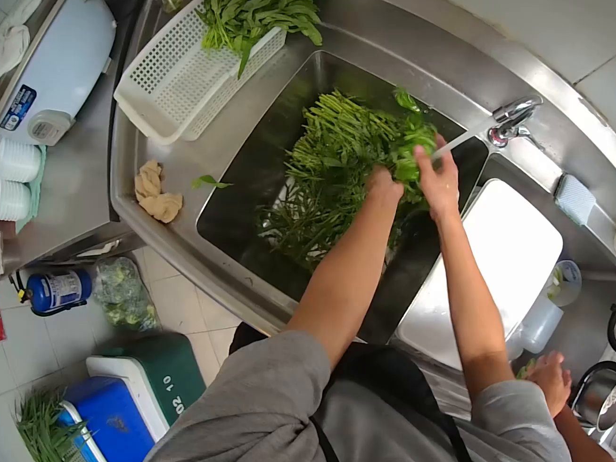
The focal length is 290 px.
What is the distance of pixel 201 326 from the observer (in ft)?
4.541

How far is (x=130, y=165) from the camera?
535mm

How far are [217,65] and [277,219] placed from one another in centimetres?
47.2

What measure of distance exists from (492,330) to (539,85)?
399 millimetres

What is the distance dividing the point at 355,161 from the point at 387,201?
0.285 m

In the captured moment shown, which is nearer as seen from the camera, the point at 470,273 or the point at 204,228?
the point at 470,273

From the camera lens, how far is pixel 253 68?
19.48 inches

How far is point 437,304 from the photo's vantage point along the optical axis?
0.486 m

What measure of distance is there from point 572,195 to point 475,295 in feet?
1.166

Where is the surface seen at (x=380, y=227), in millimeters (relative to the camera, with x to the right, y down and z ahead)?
(98, -5, 386)

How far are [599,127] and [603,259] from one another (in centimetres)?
55.3

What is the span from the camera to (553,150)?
1.331 ft

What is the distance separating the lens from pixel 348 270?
310 mm

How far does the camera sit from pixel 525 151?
18.22 inches

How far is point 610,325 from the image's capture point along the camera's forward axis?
0.367 m

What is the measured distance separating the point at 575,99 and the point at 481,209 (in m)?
0.280

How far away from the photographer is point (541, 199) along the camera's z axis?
548 millimetres

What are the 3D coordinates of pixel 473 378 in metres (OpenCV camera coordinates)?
(0.203, 0.194, 0.291)

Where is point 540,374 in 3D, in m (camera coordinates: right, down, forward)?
(0.350, 0.235, 0.302)
